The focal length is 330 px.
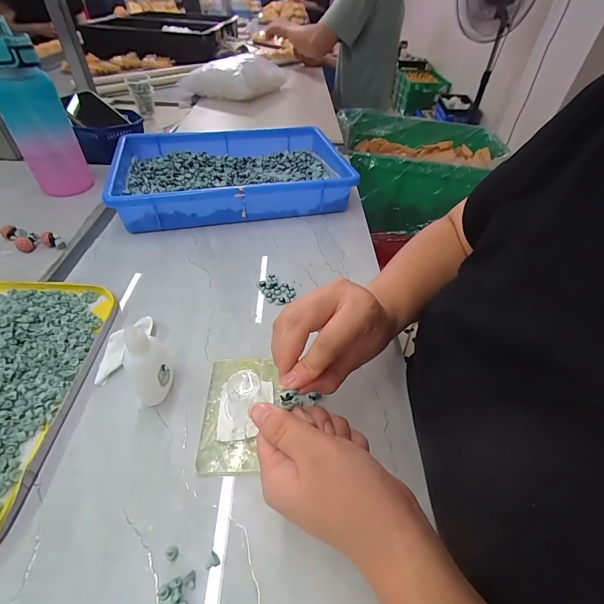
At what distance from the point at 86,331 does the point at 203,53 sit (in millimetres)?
1596

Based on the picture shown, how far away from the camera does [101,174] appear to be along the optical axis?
2.151ft

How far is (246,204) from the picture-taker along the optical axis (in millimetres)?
492

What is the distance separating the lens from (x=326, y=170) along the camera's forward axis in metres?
0.60

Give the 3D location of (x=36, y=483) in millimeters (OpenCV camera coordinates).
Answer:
(-202, 138, 251)

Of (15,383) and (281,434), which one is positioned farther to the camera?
(15,383)

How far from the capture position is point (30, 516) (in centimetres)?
23.7

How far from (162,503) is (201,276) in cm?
26.1

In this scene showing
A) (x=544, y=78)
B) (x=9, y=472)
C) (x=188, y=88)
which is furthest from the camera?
(x=544, y=78)

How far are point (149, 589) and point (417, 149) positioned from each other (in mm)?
1361

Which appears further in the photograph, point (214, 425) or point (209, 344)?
point (209, 344)

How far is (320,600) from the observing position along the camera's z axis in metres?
0.21

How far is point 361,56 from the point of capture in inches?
50.92

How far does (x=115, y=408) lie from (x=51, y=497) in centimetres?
7.3

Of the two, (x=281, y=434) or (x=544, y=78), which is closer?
(x=281, y=434)

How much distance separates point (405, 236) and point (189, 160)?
0.69 m

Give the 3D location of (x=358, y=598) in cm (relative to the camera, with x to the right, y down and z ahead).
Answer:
(3.6, 18.9, 21.1)

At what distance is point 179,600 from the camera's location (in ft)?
0.67

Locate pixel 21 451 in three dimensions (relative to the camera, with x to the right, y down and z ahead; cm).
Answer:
(-22.2, 11.8, 26.2)

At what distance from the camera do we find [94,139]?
604 millimetres

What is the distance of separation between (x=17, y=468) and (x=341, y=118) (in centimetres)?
117.7

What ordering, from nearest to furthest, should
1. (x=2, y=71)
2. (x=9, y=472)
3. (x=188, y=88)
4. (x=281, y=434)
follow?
(x=281, y=434) → (x=9, y=472) → (x=2, y=71) → (x=188, y=88)

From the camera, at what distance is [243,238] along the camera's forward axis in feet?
1.62
